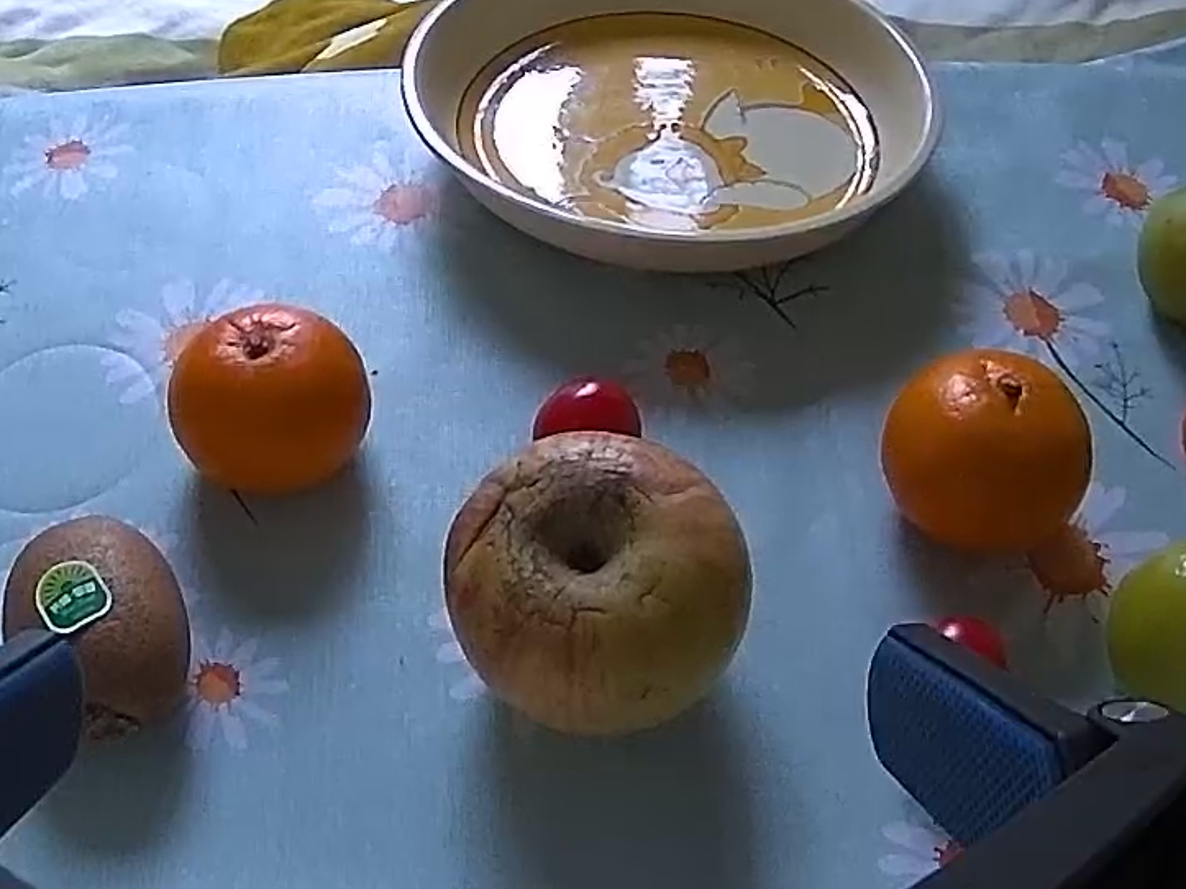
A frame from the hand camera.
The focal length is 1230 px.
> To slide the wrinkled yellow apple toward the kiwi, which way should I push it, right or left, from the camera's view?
Left.
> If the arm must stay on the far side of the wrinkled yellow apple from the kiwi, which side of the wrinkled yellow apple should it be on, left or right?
Right.
